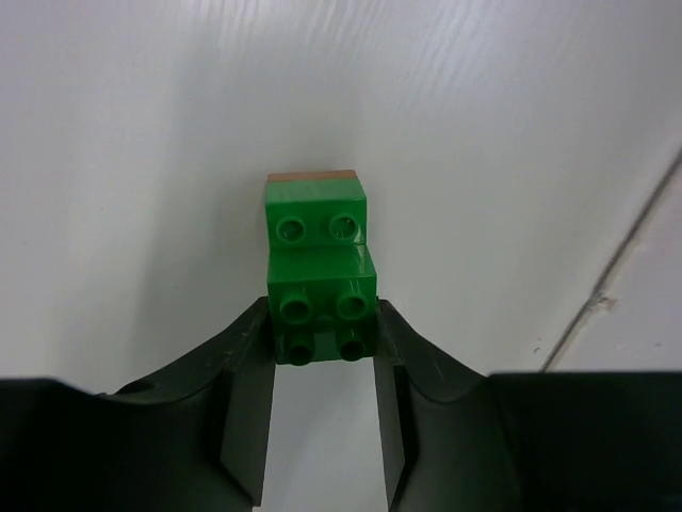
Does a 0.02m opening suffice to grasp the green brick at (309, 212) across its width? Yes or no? No.
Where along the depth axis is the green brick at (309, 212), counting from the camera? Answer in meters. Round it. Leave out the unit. 0.13
